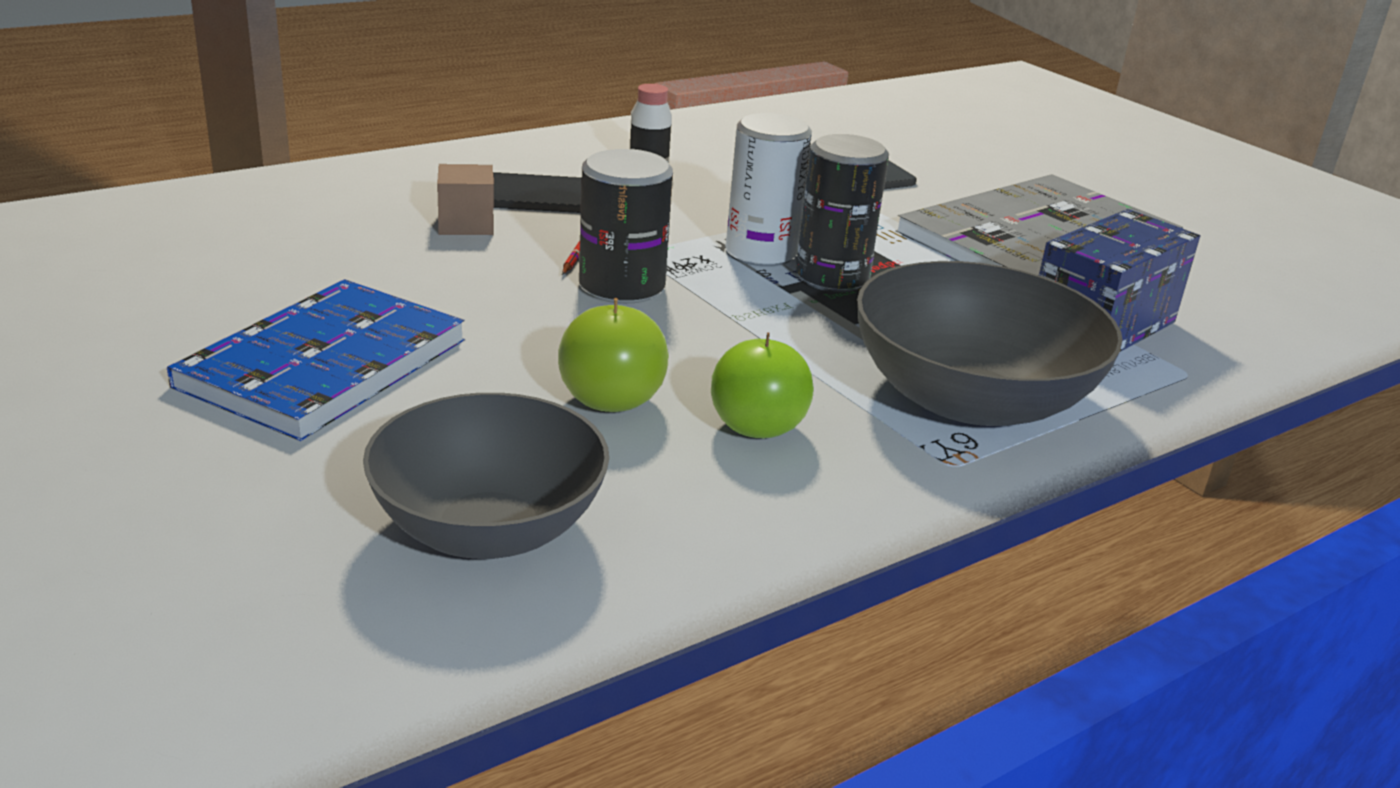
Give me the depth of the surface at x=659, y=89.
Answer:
127 centimeters.
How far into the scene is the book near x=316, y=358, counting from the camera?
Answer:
90 centimeters.
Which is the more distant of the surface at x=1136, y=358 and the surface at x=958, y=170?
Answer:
The surface at x=958, y=170.
